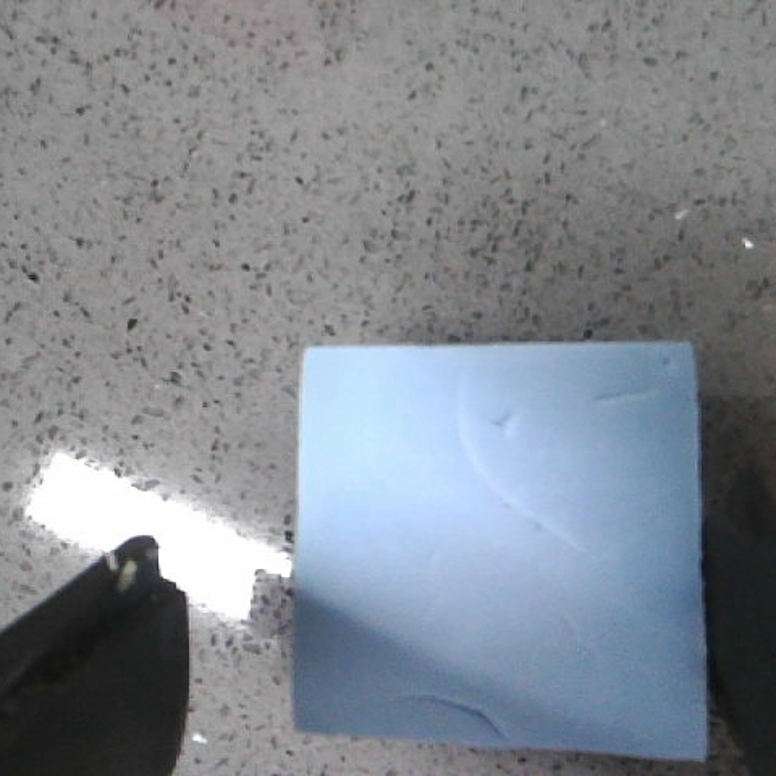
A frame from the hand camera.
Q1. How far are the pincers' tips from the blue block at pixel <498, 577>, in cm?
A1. 0.9 cm.

